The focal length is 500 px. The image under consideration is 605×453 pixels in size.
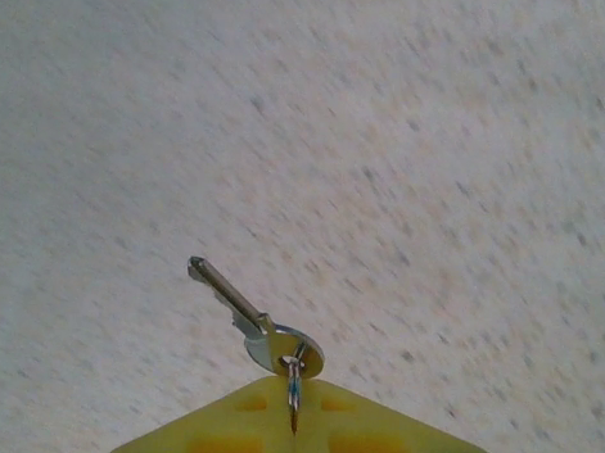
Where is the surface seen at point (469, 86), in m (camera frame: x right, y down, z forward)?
(0.064, -0.053, 0.192)

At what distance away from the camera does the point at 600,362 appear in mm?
160

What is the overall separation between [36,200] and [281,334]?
1.018 ft

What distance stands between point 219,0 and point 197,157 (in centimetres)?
8.7

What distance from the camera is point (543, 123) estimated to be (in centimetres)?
17.7

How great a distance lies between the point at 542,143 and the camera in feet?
0.579

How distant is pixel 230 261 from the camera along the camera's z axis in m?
0.243

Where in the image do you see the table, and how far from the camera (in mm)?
[454,99], 195 mm

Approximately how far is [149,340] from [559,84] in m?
0.222

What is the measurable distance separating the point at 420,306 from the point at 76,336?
213 millimetres

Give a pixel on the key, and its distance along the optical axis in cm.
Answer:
[249,317], 9.1 cm

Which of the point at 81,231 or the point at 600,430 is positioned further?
the point at 81,231

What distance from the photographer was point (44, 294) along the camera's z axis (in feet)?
1.052

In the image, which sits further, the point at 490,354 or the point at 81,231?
the point at 81,231

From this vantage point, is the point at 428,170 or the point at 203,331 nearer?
the point at 428,170

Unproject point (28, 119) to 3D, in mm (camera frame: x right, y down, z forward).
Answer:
(-200, -78, 358)

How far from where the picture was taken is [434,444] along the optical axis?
0.223 feet

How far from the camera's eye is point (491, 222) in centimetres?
18.2

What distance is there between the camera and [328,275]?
214 mm
